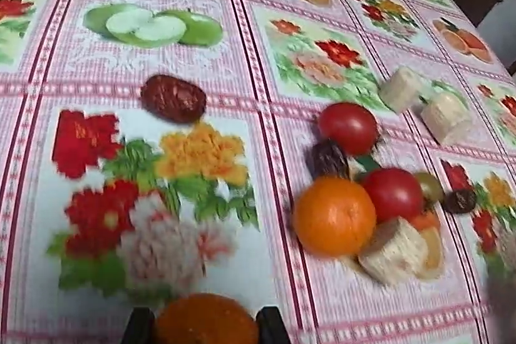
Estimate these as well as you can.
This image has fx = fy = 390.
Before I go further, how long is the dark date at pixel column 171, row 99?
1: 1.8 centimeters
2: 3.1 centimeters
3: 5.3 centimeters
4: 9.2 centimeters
2
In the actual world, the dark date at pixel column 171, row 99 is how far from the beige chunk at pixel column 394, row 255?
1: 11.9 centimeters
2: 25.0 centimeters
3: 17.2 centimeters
1
